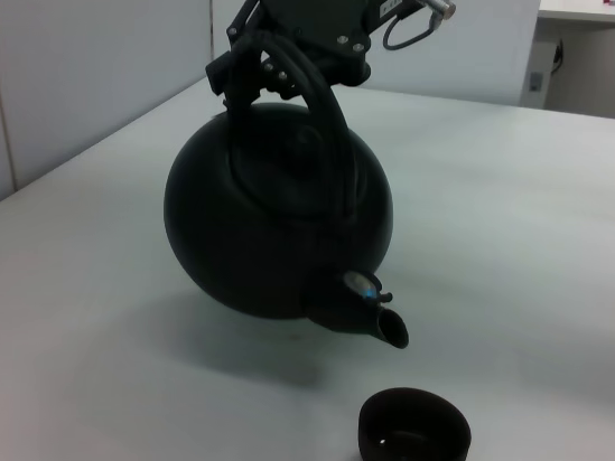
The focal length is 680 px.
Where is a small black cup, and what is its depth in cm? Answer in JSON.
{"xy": [412, 440], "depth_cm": 33.9}
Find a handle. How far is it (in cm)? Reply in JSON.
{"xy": [323, 111], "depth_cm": 32.7}
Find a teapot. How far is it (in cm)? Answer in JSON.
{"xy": [278, 227], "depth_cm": 34.5}
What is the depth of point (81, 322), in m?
0.433
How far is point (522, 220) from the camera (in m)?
0.564
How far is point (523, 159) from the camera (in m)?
0.678
